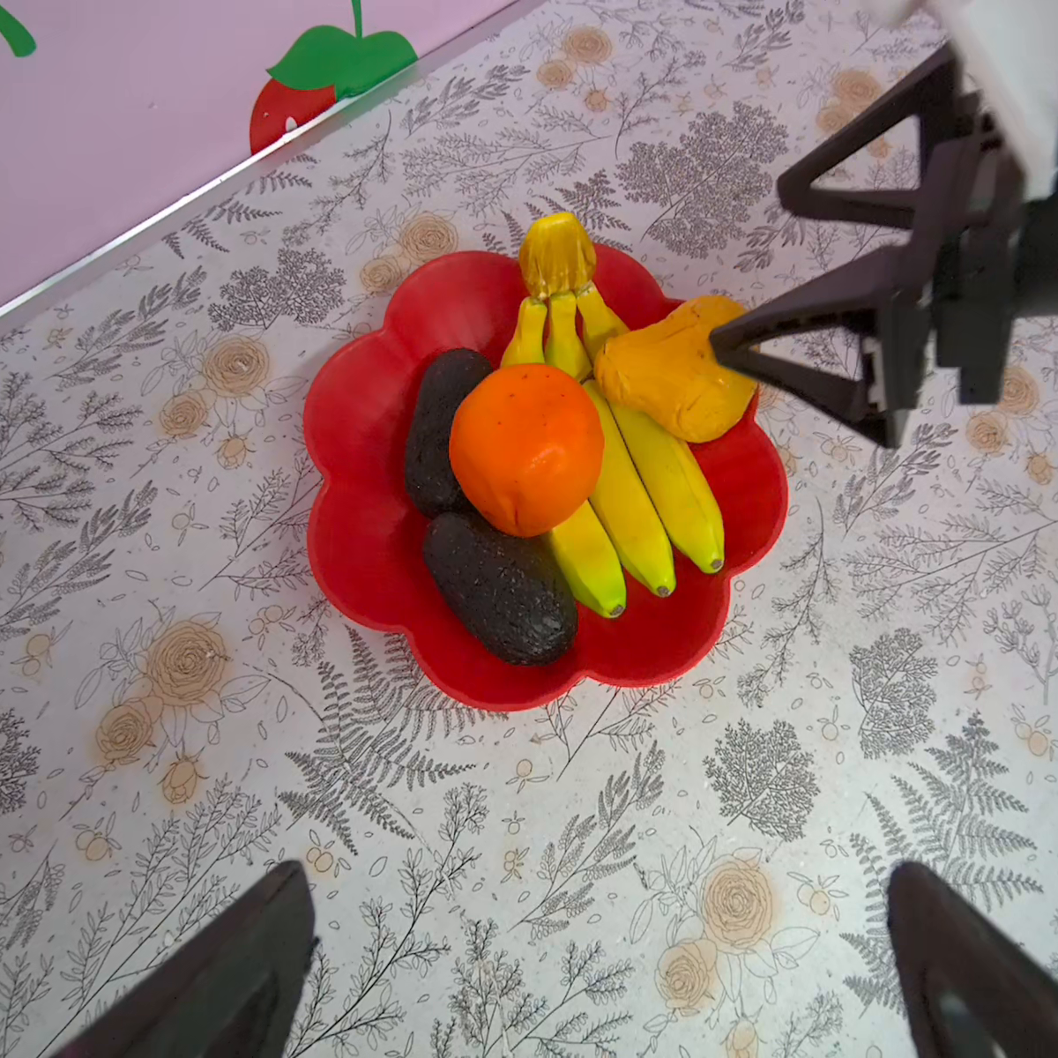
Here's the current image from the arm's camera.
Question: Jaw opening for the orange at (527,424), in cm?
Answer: 7

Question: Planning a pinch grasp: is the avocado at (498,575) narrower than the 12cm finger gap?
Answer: yep

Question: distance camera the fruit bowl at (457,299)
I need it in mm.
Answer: 342

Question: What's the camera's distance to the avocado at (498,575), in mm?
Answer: 283

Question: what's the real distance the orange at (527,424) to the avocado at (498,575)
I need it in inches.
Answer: 3

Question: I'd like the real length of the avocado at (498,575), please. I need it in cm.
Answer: 8

